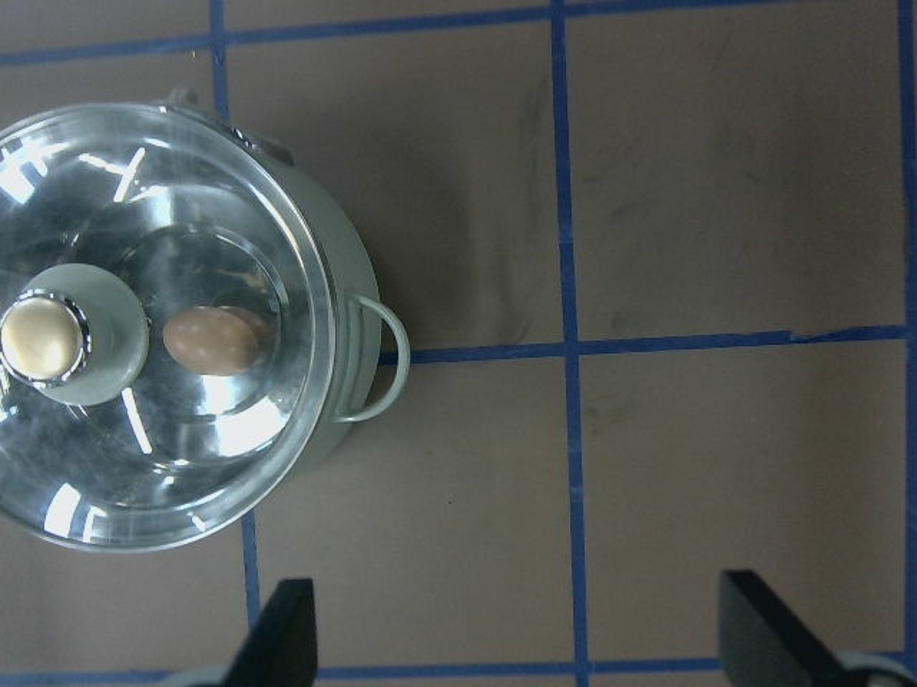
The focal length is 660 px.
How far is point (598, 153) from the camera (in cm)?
46.4
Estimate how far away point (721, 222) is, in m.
0.462
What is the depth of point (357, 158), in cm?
47.3
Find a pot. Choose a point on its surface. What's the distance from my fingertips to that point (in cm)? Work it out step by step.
Where the fingertips would meet: at (511, 587), depth ≈ 16.0 cm
Pot: at (192, 321), depth ≈ 39.4 cm
Ahead = object depth - fingertip depth = 39.4 - 16.0 = 23.4 cm
Right of the fingertips ≈ -17.4 cm
Down from the fingertips ≈ -7.1 cm
Straight-line distance = sqrt(ahead^2 + right^2 + down^2) = sqrt(23.4^2 + (-17.4)^2 + (-7.1)^2) = 30.0 cm
